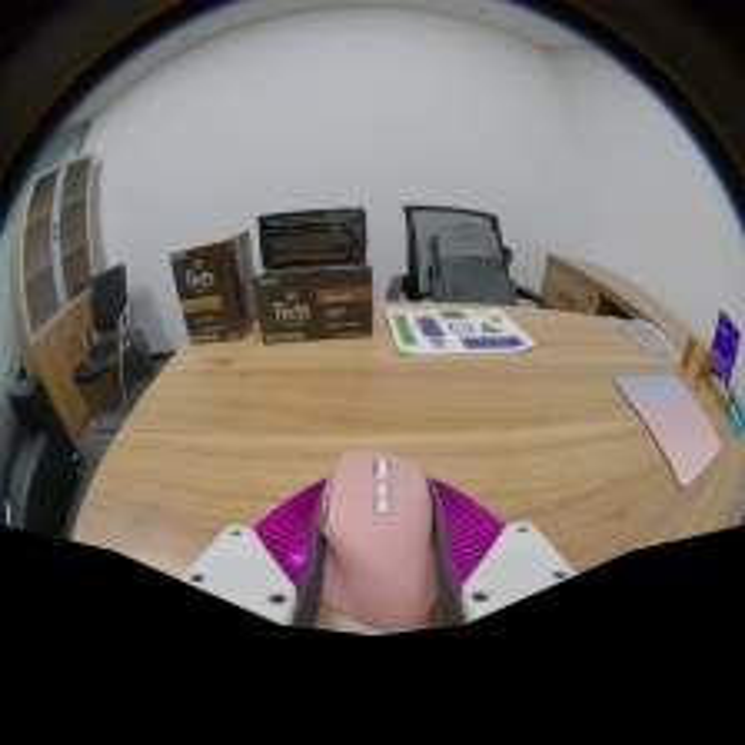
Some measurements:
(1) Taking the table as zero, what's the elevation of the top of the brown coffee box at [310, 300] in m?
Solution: 0.093
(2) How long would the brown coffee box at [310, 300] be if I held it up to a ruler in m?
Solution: 0.143
